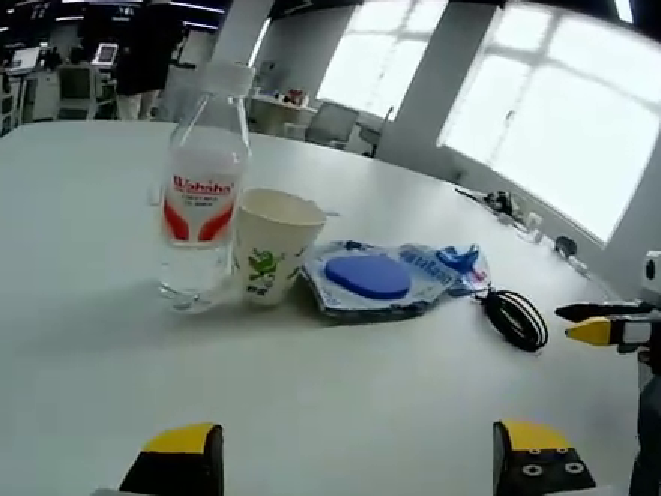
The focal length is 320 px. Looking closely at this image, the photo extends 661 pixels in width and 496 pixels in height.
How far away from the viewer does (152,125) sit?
730mm

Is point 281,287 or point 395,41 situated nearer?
point 281,287

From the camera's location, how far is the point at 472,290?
42.5 centimetres

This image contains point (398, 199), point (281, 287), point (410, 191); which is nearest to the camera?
point (281, 287)

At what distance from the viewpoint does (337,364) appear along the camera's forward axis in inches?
8.85

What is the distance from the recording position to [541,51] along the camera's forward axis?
6.050ft

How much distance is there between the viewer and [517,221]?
1.402m

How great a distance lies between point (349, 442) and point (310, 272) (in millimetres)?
155

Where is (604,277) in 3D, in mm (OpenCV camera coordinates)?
(1812, 128, 1513)

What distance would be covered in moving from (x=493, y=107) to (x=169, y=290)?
2858 mm

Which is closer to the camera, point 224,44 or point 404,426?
point 404,426

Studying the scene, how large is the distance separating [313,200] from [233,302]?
1.027 feet

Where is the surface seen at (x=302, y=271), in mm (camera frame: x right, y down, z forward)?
(-25, 21, 288)

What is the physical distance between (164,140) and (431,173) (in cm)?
256.9

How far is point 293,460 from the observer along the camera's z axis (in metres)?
0.145

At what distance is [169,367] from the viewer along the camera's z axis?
0.172 m

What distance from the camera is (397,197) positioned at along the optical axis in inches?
30.58

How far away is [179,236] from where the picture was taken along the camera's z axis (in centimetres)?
18.4

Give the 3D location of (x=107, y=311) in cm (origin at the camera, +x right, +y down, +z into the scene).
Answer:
(-16.7, 4.0, 18.8)

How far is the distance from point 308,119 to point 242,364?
140.04 inches

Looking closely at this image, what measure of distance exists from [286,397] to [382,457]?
0.072 meters

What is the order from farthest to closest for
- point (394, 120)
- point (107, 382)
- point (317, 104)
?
point (317, 104)
point (394, 120)
point (107, 382)

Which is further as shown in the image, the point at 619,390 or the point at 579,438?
the point at 619,390
